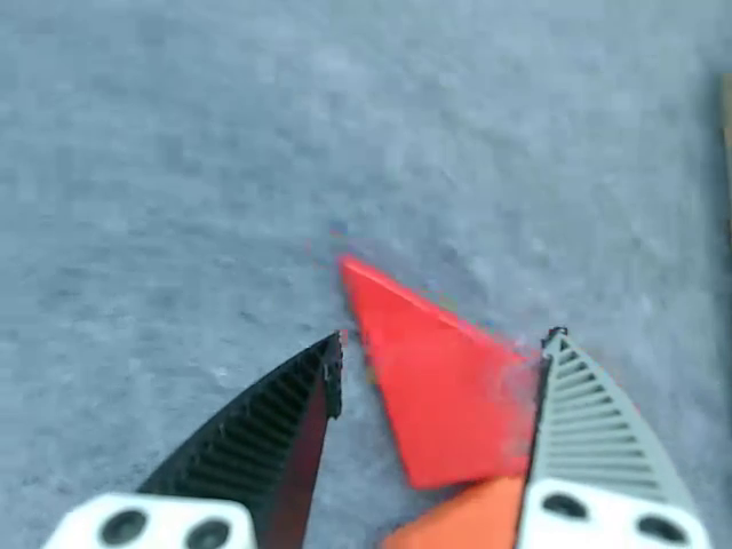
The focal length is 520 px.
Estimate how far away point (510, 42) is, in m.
0.133
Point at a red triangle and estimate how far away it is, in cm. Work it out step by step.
Position in the image: (440, 371)
Opposite edges: (377, 383), (505, 340)
Apparent size = sqrt((505 - 377)^2 + (383 - 340)^2) = 135 px
Real size ≈ 3.7 cm
Depth = focal length * real size / apparent size = 520 * 3.7 / 135 = 14.3 cm
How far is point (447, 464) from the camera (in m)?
0.143
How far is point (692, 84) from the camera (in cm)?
13.0
